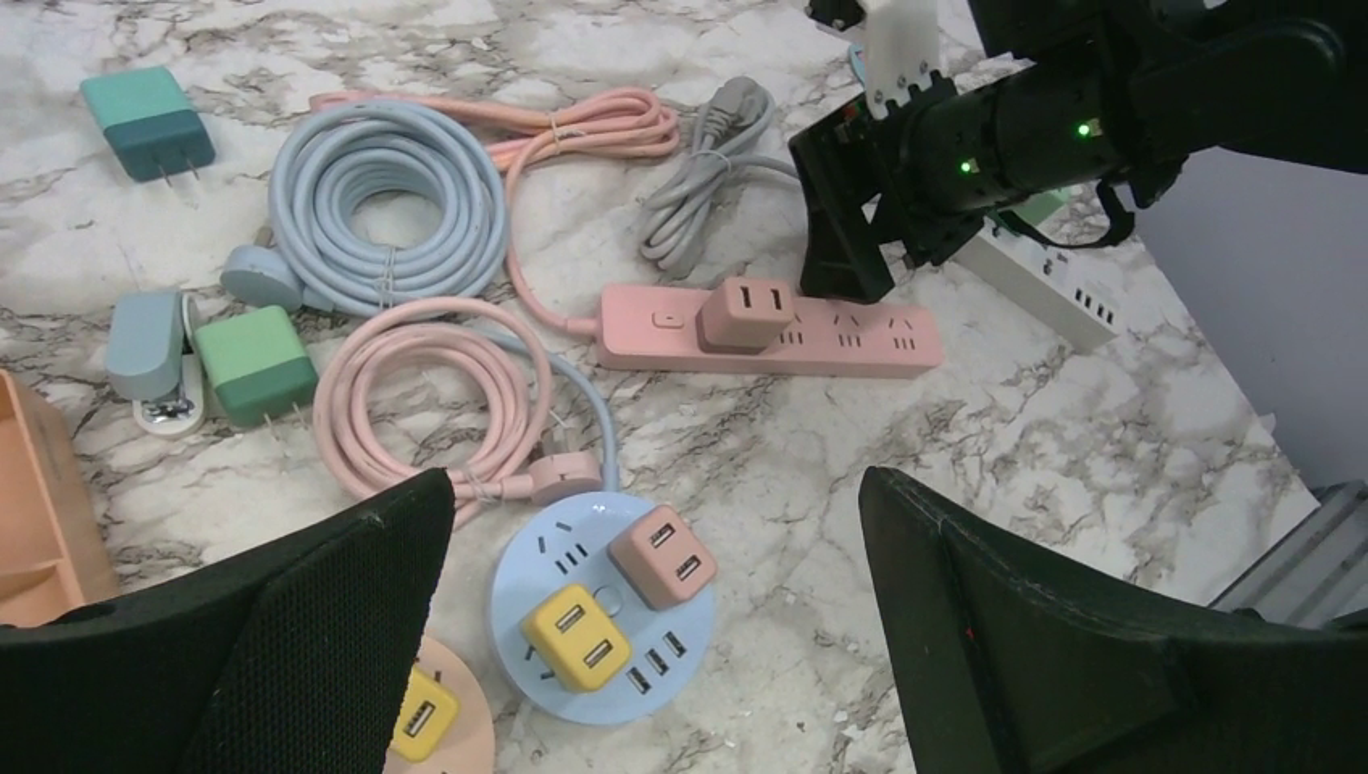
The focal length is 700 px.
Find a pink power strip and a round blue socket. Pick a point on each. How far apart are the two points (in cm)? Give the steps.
Pink power strip: at (842, 339), depth ≈ 43.8 cm
Round blue socket: at (557, 557), depth ≈ 33.2 cm
Difference across the image ≈ 19.4 cm
Depth difference = 43.8 - 33.2 = 10.6 cm
Distance = √(difference across the image² + depth difference²) = √(19.4² + 10.6²) = 22.1 cm
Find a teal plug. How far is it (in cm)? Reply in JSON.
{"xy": [139, 105], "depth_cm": 34.3}
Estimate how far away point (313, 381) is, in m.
0.329
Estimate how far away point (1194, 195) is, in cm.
62.5
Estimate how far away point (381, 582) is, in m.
0.113
